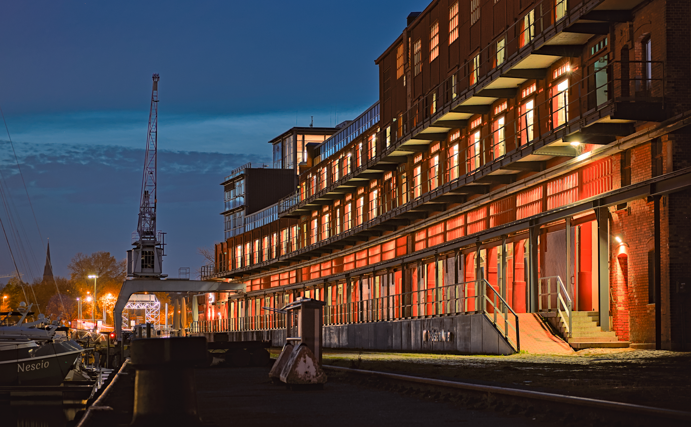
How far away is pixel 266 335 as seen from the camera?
1244 inches

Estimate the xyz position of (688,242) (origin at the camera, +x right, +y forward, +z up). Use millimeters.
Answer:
(8571, 19703, -738)

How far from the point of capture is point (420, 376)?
42.4 feet

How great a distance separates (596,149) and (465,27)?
12.6 metres

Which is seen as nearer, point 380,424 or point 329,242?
point 380,424

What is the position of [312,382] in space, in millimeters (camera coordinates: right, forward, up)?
(-510, 12344, -2644)

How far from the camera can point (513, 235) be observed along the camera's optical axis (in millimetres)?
28766

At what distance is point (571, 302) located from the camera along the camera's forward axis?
70.4 ft

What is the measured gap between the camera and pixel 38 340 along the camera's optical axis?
3722 cm

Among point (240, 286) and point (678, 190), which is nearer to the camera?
point (678, 190)

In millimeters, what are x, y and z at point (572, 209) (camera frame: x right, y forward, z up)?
(6814, 23625, 108)

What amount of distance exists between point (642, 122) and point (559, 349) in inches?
253

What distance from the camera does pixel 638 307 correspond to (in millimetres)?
20766

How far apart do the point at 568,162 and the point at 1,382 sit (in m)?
22.3

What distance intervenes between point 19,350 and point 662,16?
2558cm

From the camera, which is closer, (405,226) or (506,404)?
(506,404)

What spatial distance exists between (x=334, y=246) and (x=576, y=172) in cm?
3131

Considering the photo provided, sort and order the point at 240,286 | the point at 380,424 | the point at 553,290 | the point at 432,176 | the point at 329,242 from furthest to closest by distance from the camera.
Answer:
the point at 240,286 → the point at 329,242 → the point at 432,176 → the point at 553,290 → the point at 380,424

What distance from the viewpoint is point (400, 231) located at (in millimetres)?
42562

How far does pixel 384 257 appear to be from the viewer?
45656 millimetres

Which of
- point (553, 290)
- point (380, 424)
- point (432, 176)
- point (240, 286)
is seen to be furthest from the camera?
point (240, 286)

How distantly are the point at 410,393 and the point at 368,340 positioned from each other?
89.2 ft

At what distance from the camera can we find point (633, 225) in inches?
836
